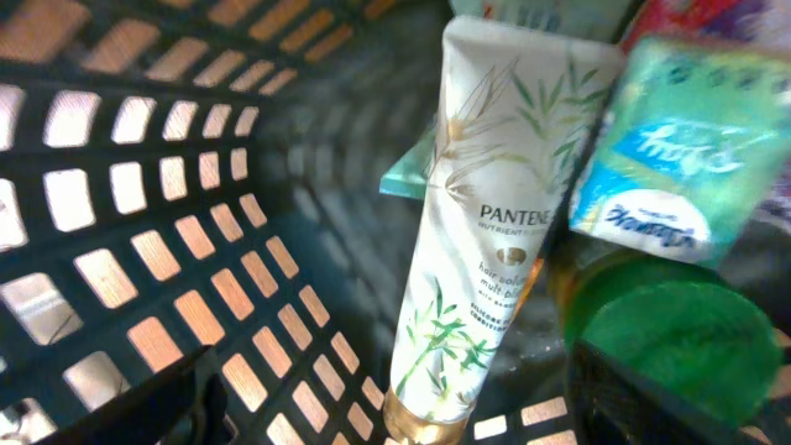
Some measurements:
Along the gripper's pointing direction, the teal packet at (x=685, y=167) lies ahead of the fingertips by 5cm.
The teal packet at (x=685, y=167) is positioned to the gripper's right.
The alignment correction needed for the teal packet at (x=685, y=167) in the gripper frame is 10cm right and 3cm up.
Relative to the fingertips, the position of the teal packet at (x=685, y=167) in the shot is higher.
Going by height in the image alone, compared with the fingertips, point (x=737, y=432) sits lower.
